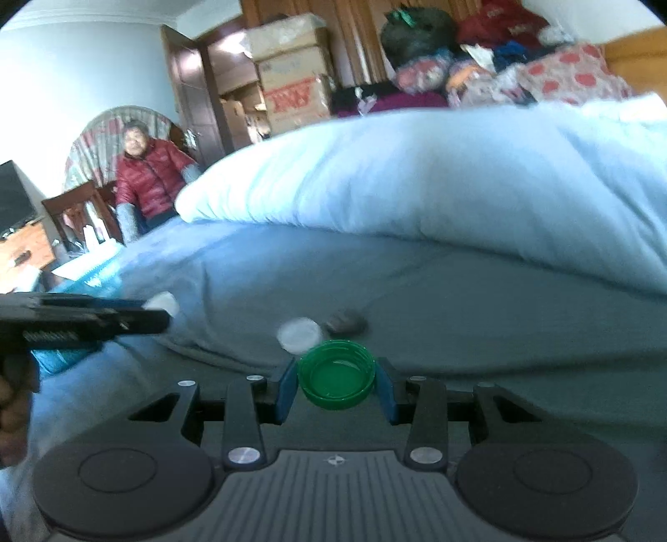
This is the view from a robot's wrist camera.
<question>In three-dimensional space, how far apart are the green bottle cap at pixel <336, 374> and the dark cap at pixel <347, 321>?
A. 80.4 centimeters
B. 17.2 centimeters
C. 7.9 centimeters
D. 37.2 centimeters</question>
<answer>B.</answer>
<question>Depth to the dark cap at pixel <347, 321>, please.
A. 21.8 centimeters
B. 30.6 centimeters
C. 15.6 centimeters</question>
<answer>B.</answer>
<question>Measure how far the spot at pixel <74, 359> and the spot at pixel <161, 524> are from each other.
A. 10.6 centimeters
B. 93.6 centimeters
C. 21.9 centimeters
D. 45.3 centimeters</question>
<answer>D.</answer>
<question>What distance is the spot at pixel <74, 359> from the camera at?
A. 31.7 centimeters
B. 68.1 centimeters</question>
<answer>A.</answer>
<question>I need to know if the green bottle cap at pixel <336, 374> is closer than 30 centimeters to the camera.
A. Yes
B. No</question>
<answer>A.</answer>
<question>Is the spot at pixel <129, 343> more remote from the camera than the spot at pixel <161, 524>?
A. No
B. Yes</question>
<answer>B.</answer>
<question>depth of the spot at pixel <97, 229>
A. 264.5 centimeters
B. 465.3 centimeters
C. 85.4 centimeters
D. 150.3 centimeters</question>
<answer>D.</answer>
